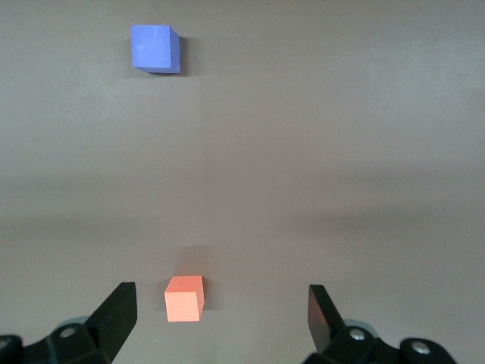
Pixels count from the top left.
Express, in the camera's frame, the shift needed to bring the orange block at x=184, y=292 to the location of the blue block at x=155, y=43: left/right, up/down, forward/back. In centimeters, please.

left 2 / up 42 / back 10

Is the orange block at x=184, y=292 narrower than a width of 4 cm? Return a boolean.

False

